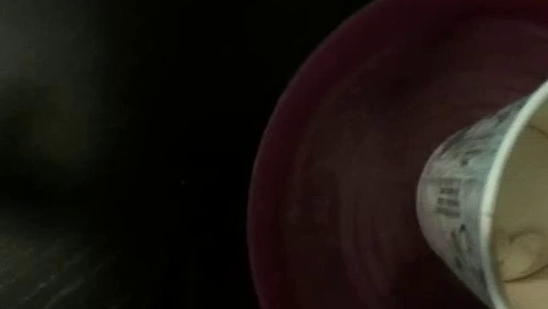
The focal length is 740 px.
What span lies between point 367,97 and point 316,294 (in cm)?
7.8

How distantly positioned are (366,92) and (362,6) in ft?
0.107

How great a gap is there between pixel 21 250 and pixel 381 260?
5.41 inches

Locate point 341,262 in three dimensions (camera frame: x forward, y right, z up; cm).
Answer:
(28.3, 2.6, -4.2)

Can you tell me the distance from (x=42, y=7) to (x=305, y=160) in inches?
4.47

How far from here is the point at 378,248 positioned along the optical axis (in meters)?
0.284

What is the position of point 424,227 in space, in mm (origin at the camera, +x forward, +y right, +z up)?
(270, 55, -27)

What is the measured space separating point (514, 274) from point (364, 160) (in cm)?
7.0

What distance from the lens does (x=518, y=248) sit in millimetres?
274

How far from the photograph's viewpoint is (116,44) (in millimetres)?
279

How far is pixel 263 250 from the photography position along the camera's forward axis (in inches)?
10.81

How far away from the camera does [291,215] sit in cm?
28.1

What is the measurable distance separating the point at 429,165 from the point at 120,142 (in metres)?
0.116

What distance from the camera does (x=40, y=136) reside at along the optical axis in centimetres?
27.6

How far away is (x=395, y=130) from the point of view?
0.932 ft

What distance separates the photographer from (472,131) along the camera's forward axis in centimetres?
23.9

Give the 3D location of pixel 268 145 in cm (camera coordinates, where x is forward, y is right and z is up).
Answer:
(26.8, -0.2, 0.3)

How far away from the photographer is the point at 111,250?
277 millimetres
